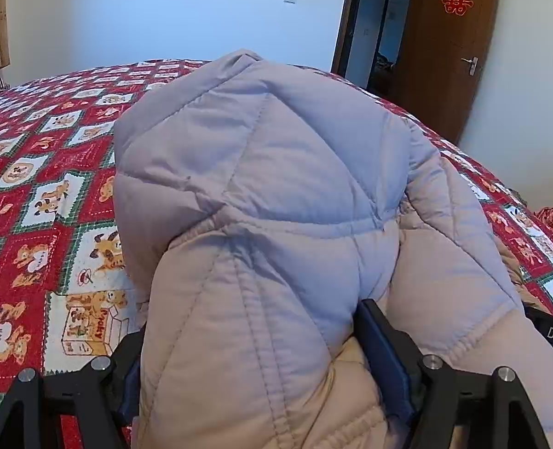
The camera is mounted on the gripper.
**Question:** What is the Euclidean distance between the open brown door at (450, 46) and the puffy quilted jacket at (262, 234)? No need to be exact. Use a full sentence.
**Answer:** The distance of the open brown door at (450, 46) from the puffy quilted jacket at (262, 234) is about 2552 millimetres.

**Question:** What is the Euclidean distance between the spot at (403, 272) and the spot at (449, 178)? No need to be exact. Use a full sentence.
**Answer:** The distance of the spot at (403, 272) from the spot at (449, 178) is about 69 millimetres.

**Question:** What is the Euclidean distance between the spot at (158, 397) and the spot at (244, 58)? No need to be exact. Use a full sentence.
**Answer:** The distance of the spot at (158, 397) from the spot at (244, 58) is about 142 millimetres.

